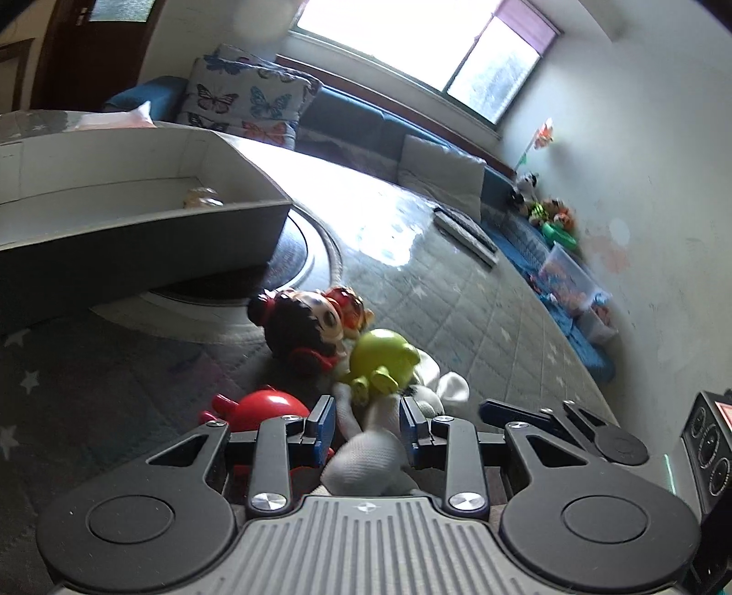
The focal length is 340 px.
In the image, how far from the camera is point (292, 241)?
371 mm

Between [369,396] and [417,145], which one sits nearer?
[369,396]

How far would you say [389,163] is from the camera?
1.889 meters

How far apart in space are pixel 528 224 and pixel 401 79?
144.4 centimetres

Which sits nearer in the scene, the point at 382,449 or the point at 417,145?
the point at 382,449

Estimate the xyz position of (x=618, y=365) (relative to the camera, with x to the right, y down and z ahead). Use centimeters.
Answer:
(141.7, 24.9, 154.3)

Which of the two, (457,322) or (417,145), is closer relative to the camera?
(457,322)

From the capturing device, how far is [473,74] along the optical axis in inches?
87.85

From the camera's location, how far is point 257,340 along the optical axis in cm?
24.9

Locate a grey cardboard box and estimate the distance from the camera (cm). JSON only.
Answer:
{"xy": [151, 238], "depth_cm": 19.2}

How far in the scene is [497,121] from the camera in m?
2.563

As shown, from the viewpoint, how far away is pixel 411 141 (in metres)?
1.822

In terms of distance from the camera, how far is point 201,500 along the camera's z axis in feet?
0.190

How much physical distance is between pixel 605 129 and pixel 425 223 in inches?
85.15

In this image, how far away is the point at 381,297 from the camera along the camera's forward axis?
368 millimetres

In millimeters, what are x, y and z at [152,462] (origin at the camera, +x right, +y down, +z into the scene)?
(-55, 36, 69)

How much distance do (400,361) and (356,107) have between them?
6.193 ft

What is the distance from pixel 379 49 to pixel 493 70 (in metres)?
1.010
